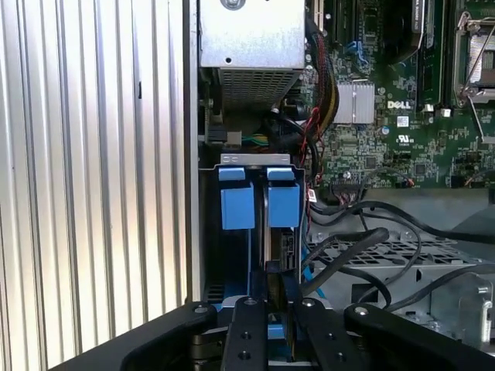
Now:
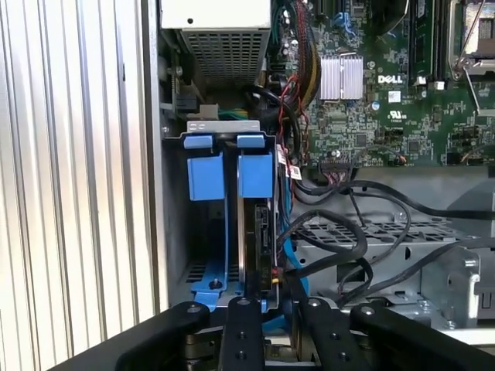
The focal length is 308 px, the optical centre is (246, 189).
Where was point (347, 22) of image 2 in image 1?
[360, 50]
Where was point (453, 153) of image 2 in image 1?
[457, 176]
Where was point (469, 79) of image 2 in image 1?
[474, 107]
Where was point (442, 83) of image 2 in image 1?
[448, 111]
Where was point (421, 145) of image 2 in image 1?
[427, 168]
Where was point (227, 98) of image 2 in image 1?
[244, 120]
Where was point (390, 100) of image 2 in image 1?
[398, 125]
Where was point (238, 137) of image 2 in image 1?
[268, 169]
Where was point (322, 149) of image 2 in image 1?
[334, 171]
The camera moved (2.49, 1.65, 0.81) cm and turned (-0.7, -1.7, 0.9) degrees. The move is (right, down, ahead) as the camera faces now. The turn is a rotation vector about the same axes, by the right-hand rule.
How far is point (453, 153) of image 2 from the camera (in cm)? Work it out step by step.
In image 1: (457, 176)
Lens distortion: small
Without the rotation = (457, 176) rotated by (0.7, 1.7, -0.9) degrees = (471, 168)
Parallax in x = 471 − 453 = 18 px
Pixels from centre = 471 − 246 = 225 px
Depth = (focal length × move right − pixels from centre × move ahead) ÷ parallax = (308 × 2.49 − 225 × 0.81) ÷ 18 = (766.92 − 182.25) ÷ 18 = 584.67 ÷ 18 = 32.5 cm
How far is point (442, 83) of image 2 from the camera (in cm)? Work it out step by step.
In image 1: (448, 111)
Lens distortion: small
Without the rotation = (448, 111) rotated by (0.7, 1.7, -0.9) degrees = (461, 102)
Parallax in x = 461 − 442 = 19 px
Pixels from centre = 461 − 246 = 215 px
Depth = (focal length × move right − pixels from centre × move ahead) ÷ parallax = (308 × 2.49 − 215 × 0.81) ÷ 19 = (766.92 − 174.15) ÷ 19 = 592.77 ÷ 19 = 31.2 cm
